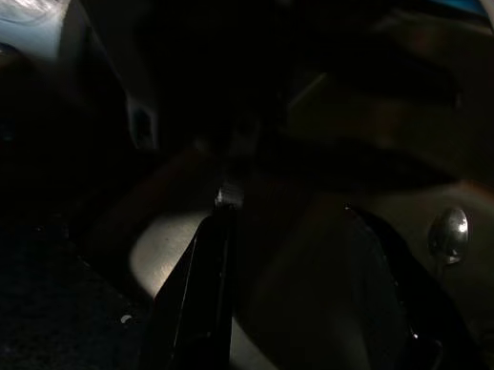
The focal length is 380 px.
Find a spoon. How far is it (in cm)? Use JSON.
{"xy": [448, 233], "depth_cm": 42.8}
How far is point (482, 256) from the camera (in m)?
0.418
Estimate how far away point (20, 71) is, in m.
0.126
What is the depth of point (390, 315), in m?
0.074
